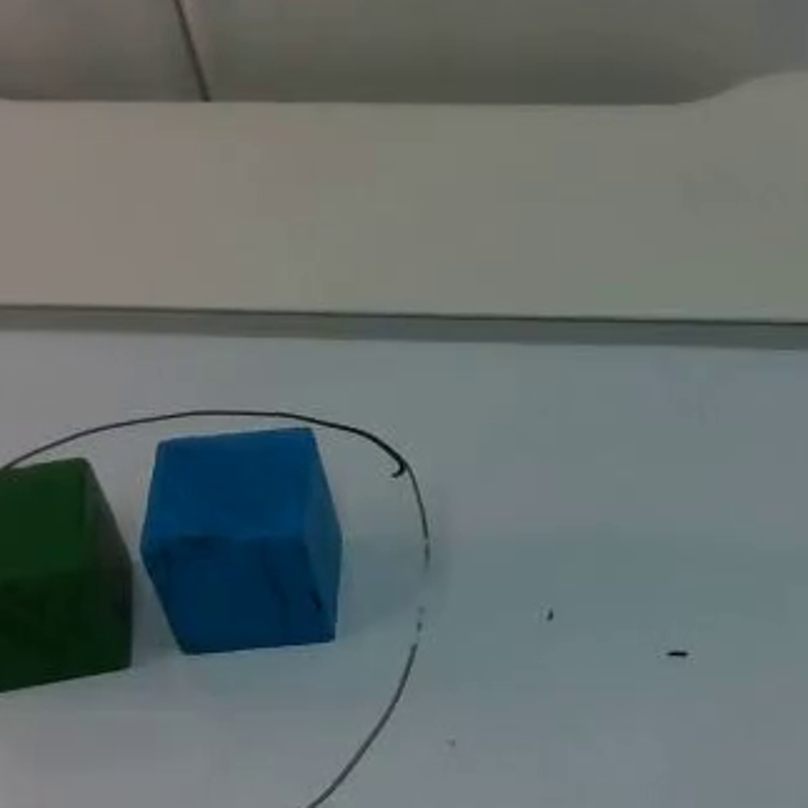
From the camera's view, which of left or right makes the statement 'the green cube located at (26, 584) lies to the ___ of the blue cube located at (243, 531)' true? left
Which way does the green cube located at (26, 584) travel if it's shoved inward, toward the photo's middle, left or right? right
If the camera swivels sideways, in which direction, right or left, is the blue cube located at (243, 531) lost before it is ever centred? right
